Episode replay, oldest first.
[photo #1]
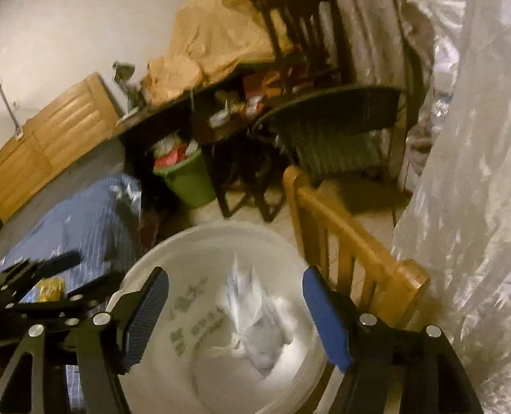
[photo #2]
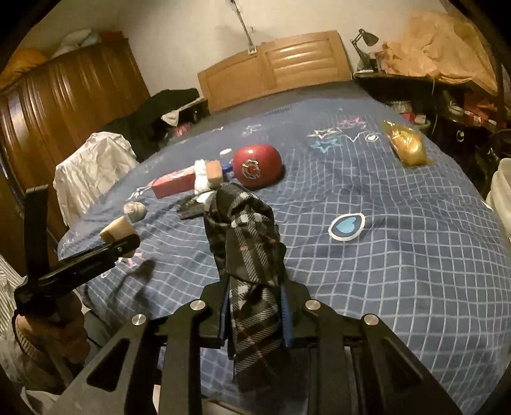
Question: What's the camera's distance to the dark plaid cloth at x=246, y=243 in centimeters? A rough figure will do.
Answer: 10 cm

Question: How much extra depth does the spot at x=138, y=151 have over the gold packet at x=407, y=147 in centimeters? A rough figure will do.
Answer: 132 cm

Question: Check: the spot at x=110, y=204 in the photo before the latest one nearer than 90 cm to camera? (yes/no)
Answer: Yes

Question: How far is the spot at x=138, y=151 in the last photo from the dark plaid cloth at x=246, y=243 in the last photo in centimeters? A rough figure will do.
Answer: 189 cm

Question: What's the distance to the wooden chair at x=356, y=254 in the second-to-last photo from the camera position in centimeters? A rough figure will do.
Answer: 26 cm

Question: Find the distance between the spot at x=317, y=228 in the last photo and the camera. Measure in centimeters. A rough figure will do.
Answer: 19 cm

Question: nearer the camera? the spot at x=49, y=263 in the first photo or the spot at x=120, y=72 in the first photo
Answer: The spot at x=49, y=263 in the first photo

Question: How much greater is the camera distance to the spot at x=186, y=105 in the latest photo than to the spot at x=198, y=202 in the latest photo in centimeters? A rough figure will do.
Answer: 130 cm

